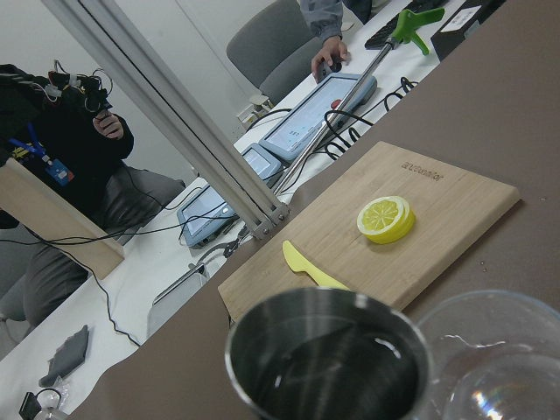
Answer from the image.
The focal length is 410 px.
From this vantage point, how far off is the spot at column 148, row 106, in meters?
About 0.50 meters from the camera.
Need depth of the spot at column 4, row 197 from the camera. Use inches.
About 40 inches.
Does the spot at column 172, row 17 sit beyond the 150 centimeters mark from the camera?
yes
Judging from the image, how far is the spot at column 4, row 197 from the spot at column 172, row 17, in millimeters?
Just about 1561 millimeters.
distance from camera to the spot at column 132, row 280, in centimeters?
Its depth is about 107 centimeters.
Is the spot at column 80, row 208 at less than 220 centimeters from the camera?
yes
